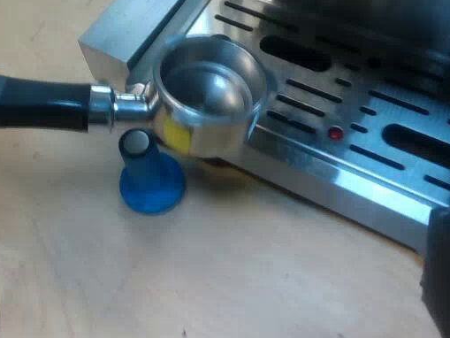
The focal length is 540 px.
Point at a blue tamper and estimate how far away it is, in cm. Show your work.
Location: (150, 173)
Opposite edges: (122, 172), (182, 170)
Size in the image = √((182 - 122)² + (172 - 170)²) = 60 px
Actual size ≈ 4.6 cm
Distance from the camera = focal length · actual size / size in the image = 540 · 4.6 / 60 = 41.4 cm
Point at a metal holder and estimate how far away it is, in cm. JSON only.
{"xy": [210, 94], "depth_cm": 30.2}
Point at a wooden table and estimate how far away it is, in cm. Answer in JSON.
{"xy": [38, 213], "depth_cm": 42.3}
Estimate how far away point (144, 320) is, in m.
0.371
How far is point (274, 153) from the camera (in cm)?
36.6
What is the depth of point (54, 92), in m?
0.274
